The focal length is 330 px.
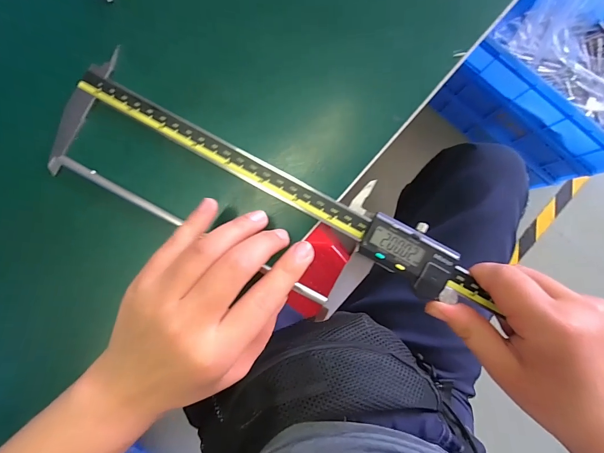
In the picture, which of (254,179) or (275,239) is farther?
(254,179)

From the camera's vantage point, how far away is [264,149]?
0.60 meters

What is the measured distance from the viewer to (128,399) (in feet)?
0.61

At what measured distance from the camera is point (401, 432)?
295 mm

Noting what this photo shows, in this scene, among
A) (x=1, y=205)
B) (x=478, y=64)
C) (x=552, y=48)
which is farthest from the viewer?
(x=478, y=64)

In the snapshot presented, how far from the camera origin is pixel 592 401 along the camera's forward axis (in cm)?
17.1

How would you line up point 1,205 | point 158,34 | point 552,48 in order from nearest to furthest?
point 1,205
point 158,34
point 552,48

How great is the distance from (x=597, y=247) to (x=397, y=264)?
1291 millimetres

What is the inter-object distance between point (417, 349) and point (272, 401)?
0.614ft

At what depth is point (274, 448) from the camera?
288 millimetres

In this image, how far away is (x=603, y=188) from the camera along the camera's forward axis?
3.440 ft

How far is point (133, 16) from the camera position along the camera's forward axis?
1.298 ft

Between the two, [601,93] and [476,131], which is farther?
[476,131]

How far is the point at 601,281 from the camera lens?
109.1cm

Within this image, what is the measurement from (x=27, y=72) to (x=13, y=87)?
2.0 centimetres

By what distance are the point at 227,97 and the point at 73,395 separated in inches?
18.27

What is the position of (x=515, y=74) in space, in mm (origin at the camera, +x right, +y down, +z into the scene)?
(419, -297, 653)

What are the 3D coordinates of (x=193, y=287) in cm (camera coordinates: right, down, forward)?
(-5.4, 3.0, 16.6)

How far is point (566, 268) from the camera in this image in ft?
3.82

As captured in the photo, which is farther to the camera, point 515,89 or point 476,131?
point 476,131

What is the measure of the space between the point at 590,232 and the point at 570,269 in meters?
0.14

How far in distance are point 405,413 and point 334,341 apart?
3.45 inches

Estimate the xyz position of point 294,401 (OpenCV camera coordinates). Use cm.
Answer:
(-0.7, 15.4, 29.3)
